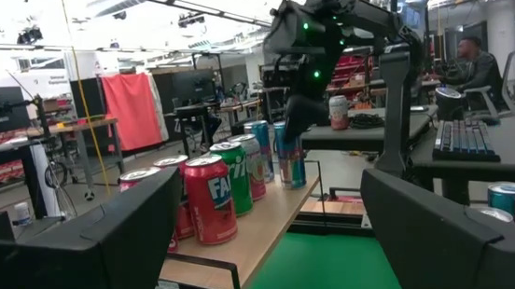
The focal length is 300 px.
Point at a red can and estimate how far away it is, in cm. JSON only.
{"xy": [207, 172], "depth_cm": 42.4}
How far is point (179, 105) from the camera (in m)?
4.460
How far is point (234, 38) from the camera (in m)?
5.321
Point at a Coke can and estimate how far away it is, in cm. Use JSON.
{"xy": [246, 139], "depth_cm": 56.6}
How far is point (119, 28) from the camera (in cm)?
502.5
